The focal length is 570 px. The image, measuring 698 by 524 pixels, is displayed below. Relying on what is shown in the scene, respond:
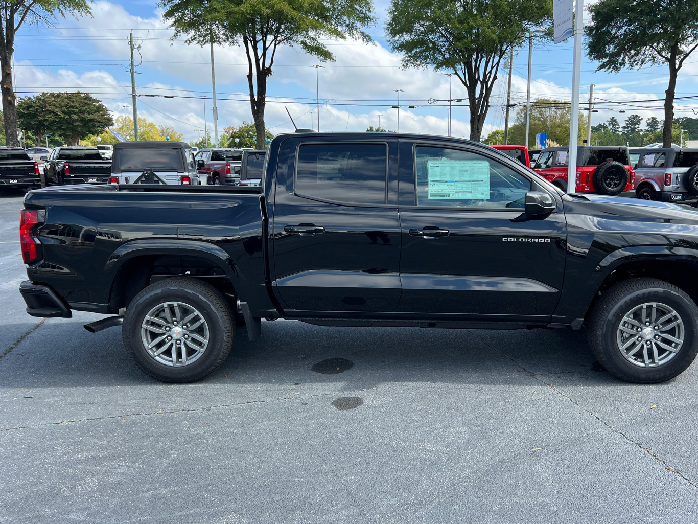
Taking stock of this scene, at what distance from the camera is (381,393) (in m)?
4.26

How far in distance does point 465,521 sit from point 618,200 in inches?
120

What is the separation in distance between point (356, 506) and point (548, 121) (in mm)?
80008

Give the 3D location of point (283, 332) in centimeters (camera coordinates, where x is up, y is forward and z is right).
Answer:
(-74, 593, -68)

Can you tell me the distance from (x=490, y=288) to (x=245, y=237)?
1.92 metres

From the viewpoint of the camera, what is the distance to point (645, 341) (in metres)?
4.31

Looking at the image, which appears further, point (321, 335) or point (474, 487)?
point (321, 335)

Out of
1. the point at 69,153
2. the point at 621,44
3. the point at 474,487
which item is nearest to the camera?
the point at 474,487

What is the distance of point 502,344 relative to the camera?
546 cm

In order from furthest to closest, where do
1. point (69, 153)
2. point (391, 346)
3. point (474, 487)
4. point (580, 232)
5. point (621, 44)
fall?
point (621, 44)
point (69, 153)
point (391, 346)
point (580, 232)
point (474, 487)

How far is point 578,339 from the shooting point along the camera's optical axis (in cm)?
554

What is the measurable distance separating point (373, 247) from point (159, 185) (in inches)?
83.0

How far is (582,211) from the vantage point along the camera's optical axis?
4319 mm

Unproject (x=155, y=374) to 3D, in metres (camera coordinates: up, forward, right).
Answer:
(-0.89, 4.47, -1.52)

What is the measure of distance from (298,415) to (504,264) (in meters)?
1.90

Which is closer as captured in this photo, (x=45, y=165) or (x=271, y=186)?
(x=271, y=186)

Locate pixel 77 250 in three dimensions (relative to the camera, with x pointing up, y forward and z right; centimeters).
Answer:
(9, 448, -210)

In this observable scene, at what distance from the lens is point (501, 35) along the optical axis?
27.0 metres

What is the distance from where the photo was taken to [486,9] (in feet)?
89.2

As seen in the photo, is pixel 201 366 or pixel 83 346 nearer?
pixel 201 366

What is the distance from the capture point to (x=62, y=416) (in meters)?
3.94

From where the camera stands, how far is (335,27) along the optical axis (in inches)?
1124

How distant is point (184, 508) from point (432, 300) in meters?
2.32
